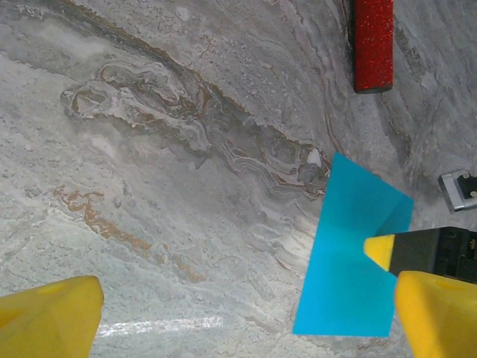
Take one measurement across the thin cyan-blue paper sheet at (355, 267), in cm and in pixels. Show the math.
Actual span ≈ 19.5 cm
Edges: (340, 335), (377, 178)
Span in pixels = √((377 - 340)² + (335 - 178)²) = 161 px
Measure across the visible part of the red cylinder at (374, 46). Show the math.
Actual span ≈ 3.8 cm
Edges: (355, 46), (392, 46)
Span in pixels = 392 - 355 = 37 px
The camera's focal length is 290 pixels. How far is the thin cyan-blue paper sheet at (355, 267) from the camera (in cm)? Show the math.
Depth = focal length × actual span / span in pixels = 290 × 19.5 / 161 = 35.1 cm
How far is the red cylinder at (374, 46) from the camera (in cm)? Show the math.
Depth = focal length × actual span / span in pixels = 290 × 3.8 / 37 = 29.8 cm
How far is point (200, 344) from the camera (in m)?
0.234
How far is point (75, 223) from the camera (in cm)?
18.1
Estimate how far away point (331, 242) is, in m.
0.324
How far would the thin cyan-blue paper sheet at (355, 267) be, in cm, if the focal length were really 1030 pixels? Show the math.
Depth = focal length × actual span / span in pixels = 1030 × 19.5 / 161 = 124.8 cm
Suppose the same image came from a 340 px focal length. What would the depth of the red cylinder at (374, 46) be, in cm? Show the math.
Depth = focal length × actual span / span in pixels = 340 × 3.8 / 37 = 34.9 cm
